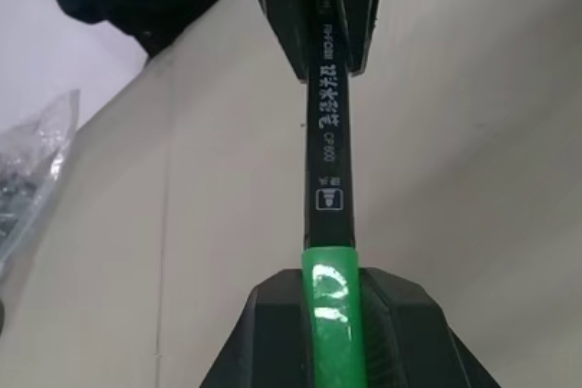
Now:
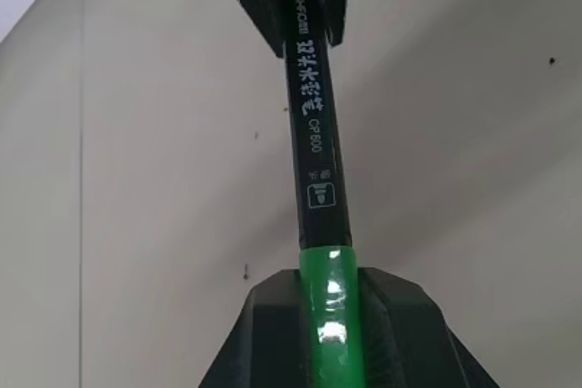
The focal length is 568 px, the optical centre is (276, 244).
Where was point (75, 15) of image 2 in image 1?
[161, 107]
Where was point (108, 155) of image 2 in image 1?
[188, 241]
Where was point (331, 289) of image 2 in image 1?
moved
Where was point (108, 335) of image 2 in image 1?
out of view
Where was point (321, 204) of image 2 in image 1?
moved
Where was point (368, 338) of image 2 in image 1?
on the gripper
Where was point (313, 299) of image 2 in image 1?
on the gripper
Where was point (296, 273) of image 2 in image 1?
on the gripper
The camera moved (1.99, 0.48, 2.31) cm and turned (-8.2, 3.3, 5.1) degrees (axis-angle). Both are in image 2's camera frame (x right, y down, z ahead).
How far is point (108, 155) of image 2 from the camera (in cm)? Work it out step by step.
Same point in image 1: (188, 241)
Lens distortion: small
Corrected for the turn = (188, 241) rotated by (8.2, -3.3, -5.1) degrees = (149, 168)
Shift in x = 149 - 108 = 41 px
Pixels from centre = 149 - 276 = -127 px
Depth = (focal length × move right - pixels from centre × move ahead) / shift = (568 × 1.99 - (-127) × 2.31) / 41 = (1130.32 - (-293.37)) / 41 = 1423.69 / 41 = 34.7 cm
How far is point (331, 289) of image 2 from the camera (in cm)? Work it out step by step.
Same point in image 1: it moved, so can't triangulate
Estimated depth ≈ 9.4 cm
